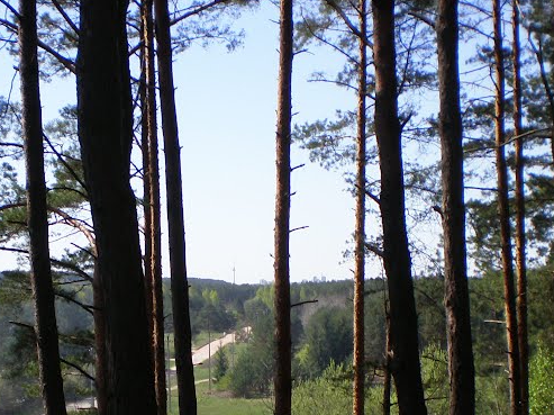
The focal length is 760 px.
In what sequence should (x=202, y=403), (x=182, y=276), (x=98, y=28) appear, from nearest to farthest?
(x=98, y=28) → (x=182, y=276) → (x=202, y=403)

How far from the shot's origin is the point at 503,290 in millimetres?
13328

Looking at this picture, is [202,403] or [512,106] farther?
[202,403]

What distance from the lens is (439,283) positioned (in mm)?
19334

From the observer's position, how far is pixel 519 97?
44.1 ft

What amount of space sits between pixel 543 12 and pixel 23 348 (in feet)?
33.3

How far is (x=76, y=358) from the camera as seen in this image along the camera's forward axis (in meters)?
12.2

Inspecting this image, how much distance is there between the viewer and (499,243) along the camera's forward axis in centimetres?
1337

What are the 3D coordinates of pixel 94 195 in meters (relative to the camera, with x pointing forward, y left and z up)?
(4.72, 1.14, 0.07)

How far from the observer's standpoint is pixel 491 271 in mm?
16981

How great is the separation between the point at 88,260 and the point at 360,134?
15.3 feet

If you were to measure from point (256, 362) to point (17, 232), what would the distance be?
31.6 m

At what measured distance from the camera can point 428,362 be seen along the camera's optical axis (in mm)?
22850

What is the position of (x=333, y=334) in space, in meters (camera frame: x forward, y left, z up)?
(40.65, -3.01, -6.88)

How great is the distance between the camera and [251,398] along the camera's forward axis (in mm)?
44491

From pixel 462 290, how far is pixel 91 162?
338 centimetres

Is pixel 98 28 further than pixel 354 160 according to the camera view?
No

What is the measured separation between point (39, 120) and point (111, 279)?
12.8 ft

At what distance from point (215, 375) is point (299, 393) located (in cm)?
2593

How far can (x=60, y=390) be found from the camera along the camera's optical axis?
7698mm

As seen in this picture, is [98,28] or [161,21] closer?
[98,28]

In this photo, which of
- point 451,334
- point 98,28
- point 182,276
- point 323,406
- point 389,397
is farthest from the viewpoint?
point 323,406

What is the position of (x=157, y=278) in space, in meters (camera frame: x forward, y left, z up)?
(10.49, 1.67, -1.00)
